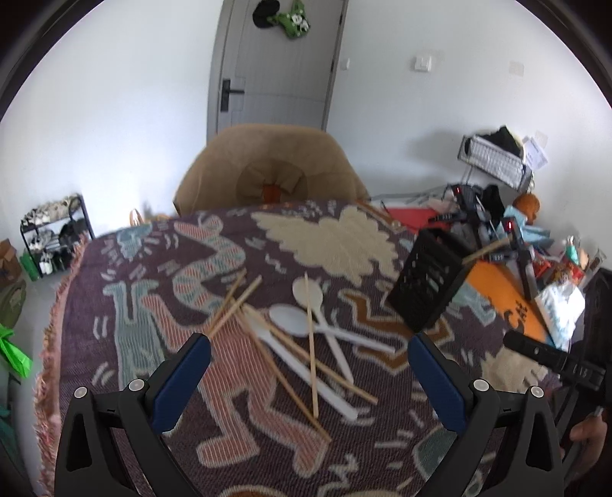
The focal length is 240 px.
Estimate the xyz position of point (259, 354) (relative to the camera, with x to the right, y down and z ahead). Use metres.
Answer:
(-0.051, 0.094, 0.237)

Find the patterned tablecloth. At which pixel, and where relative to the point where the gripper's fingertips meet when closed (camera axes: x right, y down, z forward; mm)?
(134, 324), offset (-215, 38, 97)

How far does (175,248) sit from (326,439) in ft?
1.164

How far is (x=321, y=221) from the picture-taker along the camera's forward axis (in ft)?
1.600

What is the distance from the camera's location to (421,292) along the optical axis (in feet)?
0.887

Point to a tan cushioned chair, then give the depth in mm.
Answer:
(271, 172), 661 mm

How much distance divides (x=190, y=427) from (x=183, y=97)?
1649 mm

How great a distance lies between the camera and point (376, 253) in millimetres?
420

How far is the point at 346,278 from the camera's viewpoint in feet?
1.160

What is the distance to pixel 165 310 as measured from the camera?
0.841ft

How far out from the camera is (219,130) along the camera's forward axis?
51.58 inches

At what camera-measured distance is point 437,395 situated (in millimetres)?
72

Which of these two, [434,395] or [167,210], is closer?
[434,395]

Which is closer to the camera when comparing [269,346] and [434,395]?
[434,395]

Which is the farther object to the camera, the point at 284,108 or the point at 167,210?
the point at 167,210

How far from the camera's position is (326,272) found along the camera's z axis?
0.360m

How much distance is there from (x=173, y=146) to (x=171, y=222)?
1.248m

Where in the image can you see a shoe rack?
[53,233]

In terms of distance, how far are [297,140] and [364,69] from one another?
1018 mm

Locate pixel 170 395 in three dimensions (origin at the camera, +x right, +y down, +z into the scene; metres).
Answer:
(-0.049, 0.046, 0.063)

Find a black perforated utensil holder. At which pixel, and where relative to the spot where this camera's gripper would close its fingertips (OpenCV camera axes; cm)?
(430,284), offset (14.7, -1.2, 12.5)
